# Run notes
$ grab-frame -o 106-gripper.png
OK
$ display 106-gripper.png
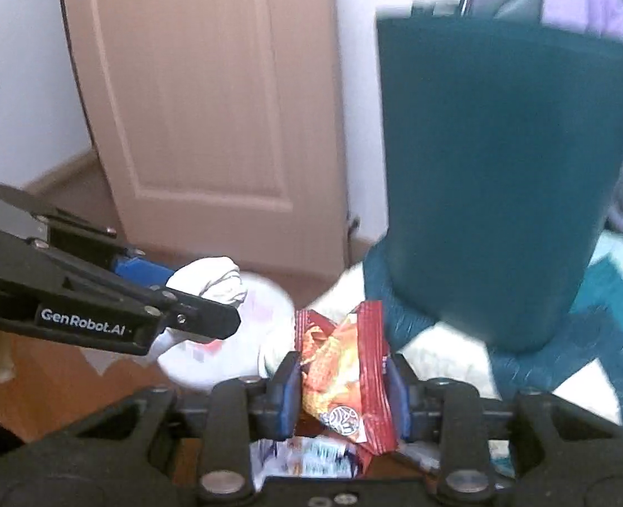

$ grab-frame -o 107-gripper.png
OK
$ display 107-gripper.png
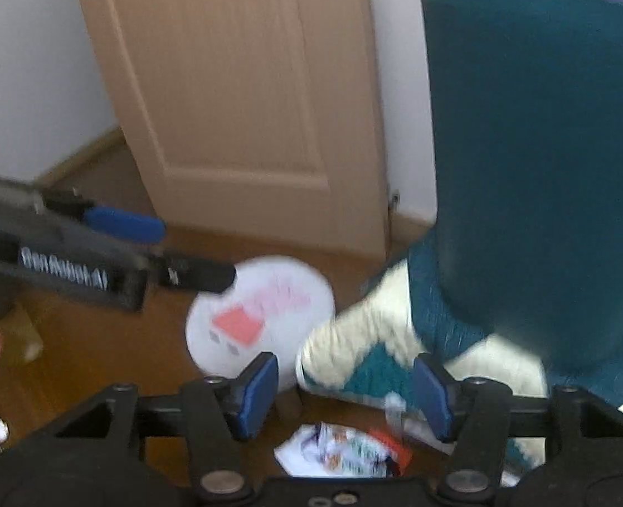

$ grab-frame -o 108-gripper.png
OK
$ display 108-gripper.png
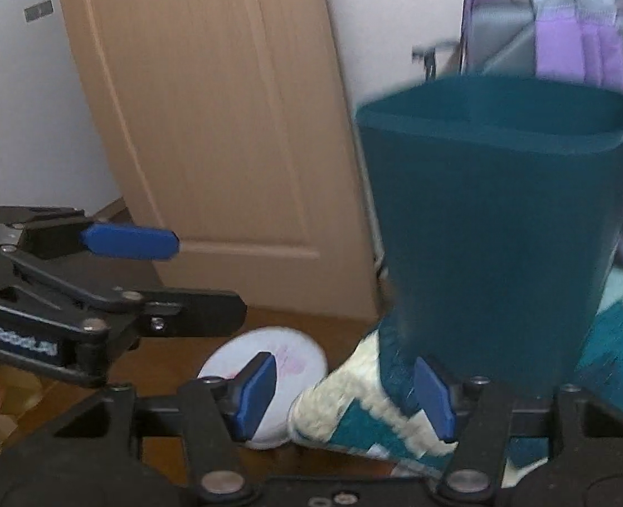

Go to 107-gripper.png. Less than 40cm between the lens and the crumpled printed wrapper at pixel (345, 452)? nope
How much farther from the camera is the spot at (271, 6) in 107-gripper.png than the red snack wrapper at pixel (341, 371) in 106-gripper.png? 55.5cm
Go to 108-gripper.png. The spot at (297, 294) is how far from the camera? 112.7cm
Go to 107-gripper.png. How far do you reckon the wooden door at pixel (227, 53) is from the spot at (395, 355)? 69.8cm
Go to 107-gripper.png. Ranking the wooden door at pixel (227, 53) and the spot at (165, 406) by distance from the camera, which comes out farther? the wooden door at pixel (227, 53)
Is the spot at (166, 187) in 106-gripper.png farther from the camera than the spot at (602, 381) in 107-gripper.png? yep
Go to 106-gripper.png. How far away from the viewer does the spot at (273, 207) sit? 99.7cm
